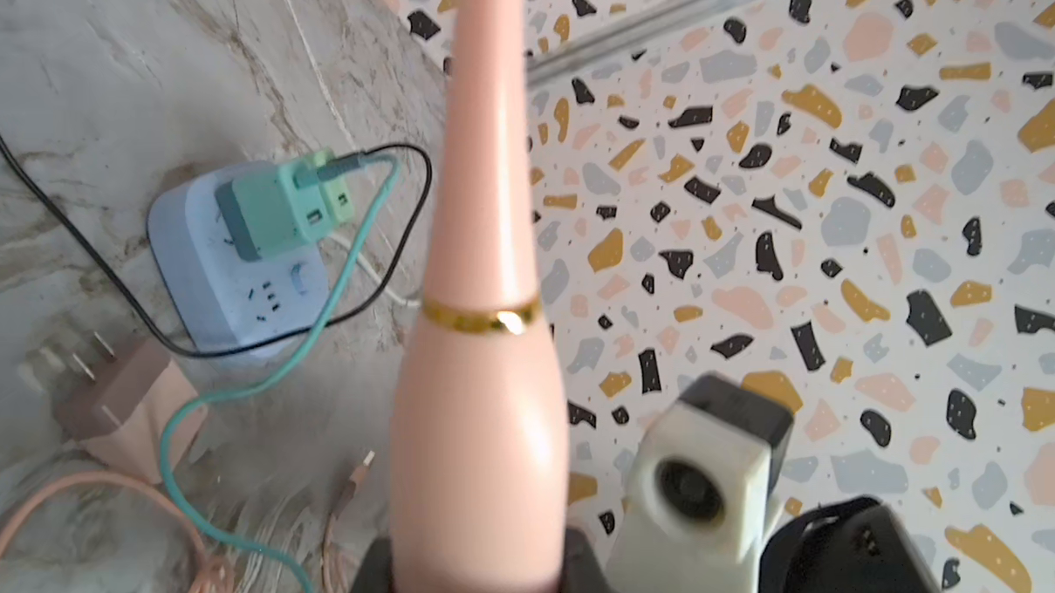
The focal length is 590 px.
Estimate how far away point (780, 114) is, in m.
0.775
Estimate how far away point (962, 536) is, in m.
0.612
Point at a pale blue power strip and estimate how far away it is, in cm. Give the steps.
Position in the image: (236, 299)
Edges: (202, 175), (272, 337)
Apparent span = √((272 - 202)² + (337 - 175)²) = 176 px
Physical span ≈ 8.6 cm
Depth = focal length · physical span / apparent span = 590 · 8.6 / 176 = 28.8 cm
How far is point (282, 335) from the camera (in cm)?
32.3
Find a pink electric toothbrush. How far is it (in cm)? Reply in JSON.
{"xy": [481, 445], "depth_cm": 6.6}
